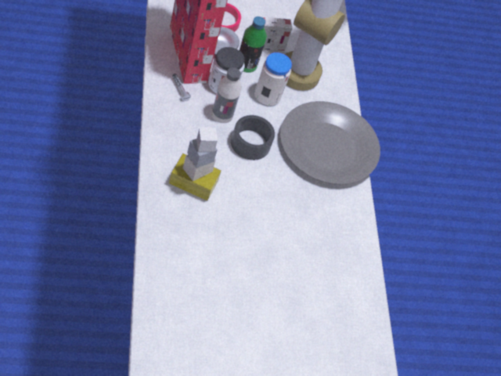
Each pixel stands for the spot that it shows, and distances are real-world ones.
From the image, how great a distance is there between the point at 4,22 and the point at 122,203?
0.917 meters

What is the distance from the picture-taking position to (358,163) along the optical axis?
6.408 ft

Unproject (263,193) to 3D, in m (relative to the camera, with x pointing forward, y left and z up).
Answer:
(1.858, -0.029, -0.011)

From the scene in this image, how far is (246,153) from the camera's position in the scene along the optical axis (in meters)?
1.884

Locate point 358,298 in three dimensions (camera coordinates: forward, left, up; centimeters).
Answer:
(175.6, -22.9, -23.2)

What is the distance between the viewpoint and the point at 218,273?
171.9cm

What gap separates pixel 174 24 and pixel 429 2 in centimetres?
204.1

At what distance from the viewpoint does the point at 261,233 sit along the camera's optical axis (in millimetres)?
1796

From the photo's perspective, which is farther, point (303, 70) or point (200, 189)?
point (303, 70)

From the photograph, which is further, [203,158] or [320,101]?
[320,101]

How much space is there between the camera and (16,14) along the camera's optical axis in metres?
3.209

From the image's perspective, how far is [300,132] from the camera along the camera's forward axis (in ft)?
6.473

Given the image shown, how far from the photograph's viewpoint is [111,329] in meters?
2.562

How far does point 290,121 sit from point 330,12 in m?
0.271

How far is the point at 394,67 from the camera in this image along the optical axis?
11.405 feet

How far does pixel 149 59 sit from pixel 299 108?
38.0cm

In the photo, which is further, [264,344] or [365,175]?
[365,175]
